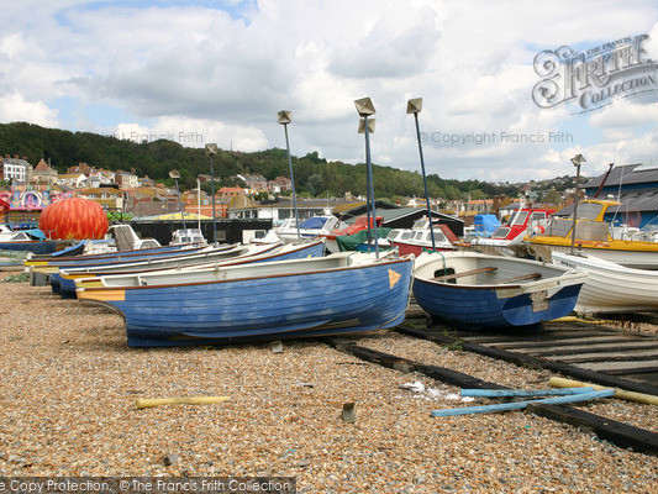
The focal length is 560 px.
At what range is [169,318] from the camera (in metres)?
9.13

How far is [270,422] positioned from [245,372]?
228 cm

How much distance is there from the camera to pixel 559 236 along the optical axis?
19224 millimetres

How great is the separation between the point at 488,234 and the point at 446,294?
2699cm

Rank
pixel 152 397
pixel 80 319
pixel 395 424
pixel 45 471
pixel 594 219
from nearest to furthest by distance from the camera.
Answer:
1. pixel 45 471
2. pixel 395 424
3. pixel 152 397
4. pixel 80 319
5. pixel 594 219

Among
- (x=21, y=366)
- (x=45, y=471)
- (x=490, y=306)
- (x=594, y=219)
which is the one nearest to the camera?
(x=45, y=471)

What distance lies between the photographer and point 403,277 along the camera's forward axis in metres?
10.4

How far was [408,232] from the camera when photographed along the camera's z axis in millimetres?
23895

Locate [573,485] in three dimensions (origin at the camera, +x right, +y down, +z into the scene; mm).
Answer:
(1838, 1797, 4197)

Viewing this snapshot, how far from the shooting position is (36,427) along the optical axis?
5365mm

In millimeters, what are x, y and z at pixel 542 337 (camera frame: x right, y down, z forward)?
(4033, 1714, 10541)

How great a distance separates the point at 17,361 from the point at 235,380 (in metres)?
3.62

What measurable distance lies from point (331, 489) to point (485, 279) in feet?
31.9

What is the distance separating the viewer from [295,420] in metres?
5.65

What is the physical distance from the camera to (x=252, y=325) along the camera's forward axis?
9332mm

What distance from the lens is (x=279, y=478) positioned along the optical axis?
432cm

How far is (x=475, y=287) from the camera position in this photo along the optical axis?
10561 mm

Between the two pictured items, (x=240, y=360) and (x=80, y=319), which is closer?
(x=240, y=360)

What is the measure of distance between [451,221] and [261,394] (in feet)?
135

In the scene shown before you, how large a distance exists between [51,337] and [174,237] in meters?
23.3

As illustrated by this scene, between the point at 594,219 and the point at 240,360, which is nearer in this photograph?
the point at 240,360

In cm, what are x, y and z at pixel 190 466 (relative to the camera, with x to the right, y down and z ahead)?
(-111, 177, 451)
